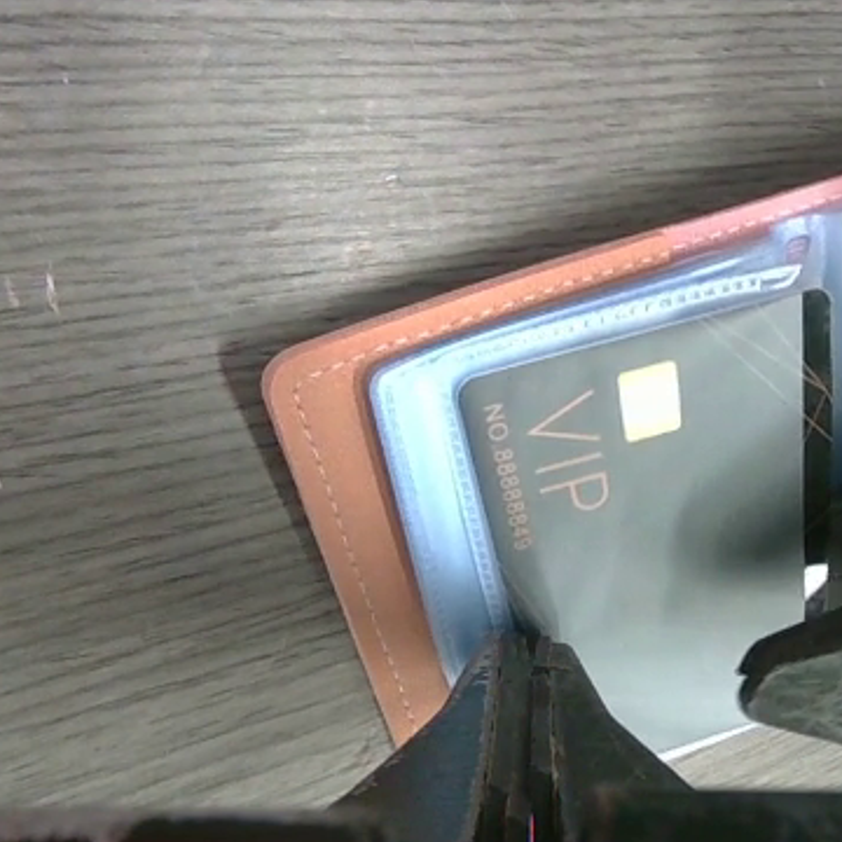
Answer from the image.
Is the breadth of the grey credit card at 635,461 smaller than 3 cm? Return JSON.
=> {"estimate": false}
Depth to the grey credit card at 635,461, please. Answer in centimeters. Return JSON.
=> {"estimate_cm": 13.9}
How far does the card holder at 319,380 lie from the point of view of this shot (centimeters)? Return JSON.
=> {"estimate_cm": 11.9}
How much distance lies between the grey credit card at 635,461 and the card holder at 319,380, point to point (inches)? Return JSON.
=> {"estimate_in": 1.9}
